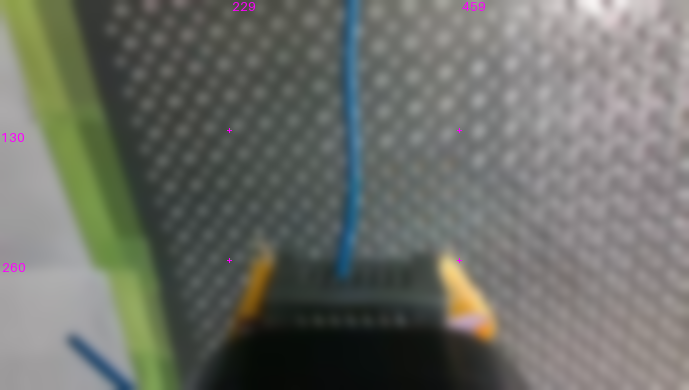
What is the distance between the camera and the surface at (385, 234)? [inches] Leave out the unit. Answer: 14
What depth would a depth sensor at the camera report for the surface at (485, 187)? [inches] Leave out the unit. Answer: 13
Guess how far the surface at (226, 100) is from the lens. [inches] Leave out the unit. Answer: 13
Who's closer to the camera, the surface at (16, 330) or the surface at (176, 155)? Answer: surface at (176, 155)
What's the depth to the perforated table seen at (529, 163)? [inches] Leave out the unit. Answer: 13
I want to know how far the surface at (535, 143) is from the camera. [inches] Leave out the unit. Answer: 13
